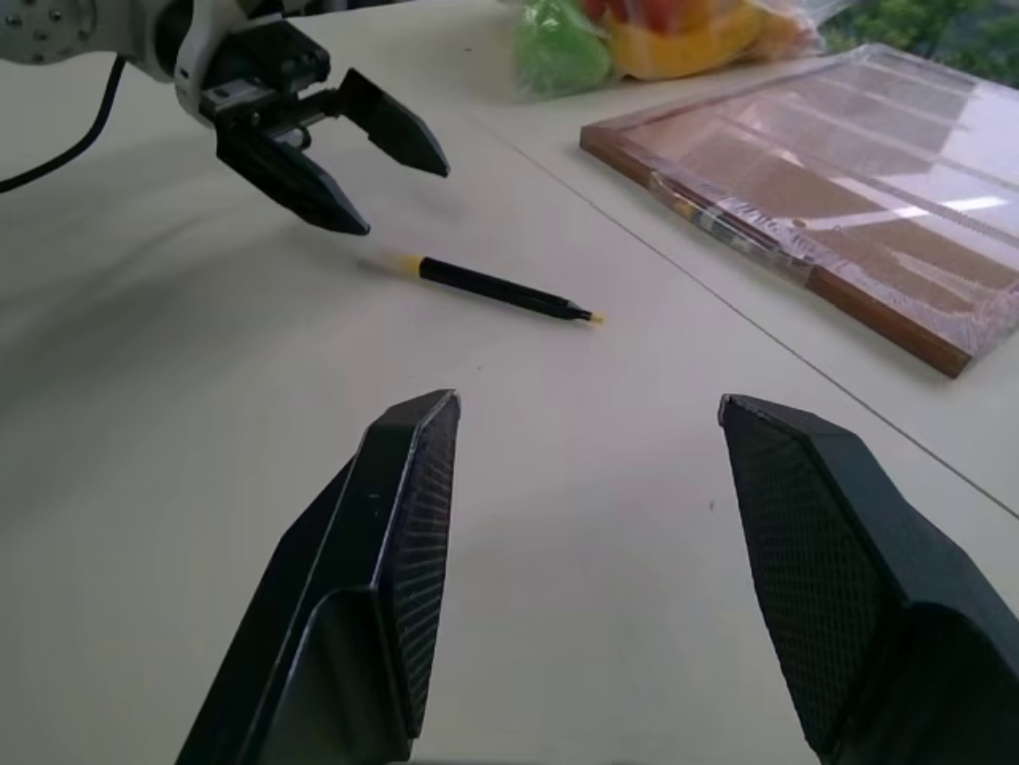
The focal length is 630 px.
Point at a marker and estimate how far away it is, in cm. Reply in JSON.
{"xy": [430, 270], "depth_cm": 35.8}
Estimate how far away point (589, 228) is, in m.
0.421
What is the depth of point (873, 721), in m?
0.063
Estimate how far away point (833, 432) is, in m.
0.076
